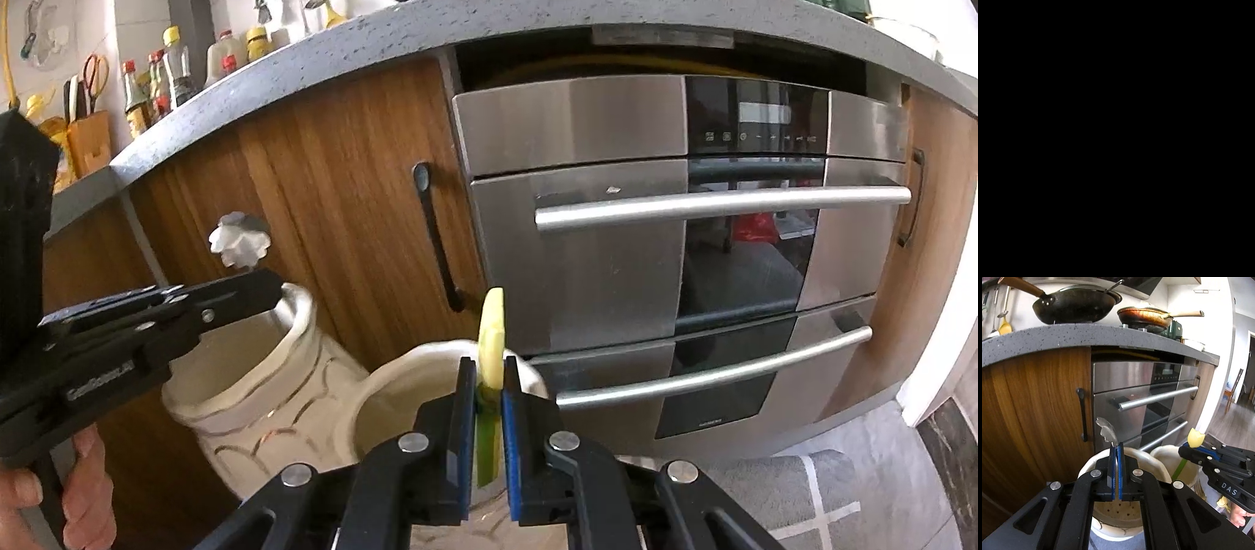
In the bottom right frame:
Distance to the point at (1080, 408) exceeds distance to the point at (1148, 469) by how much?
173 millimeters.
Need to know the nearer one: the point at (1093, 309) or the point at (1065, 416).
The point at (1065, 416).
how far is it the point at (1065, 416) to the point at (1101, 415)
103 millimeters.
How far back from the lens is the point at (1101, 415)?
352 millimeters.
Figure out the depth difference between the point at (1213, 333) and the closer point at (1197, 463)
551 millimeters.
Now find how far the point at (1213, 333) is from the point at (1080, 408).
1152 millimeters.
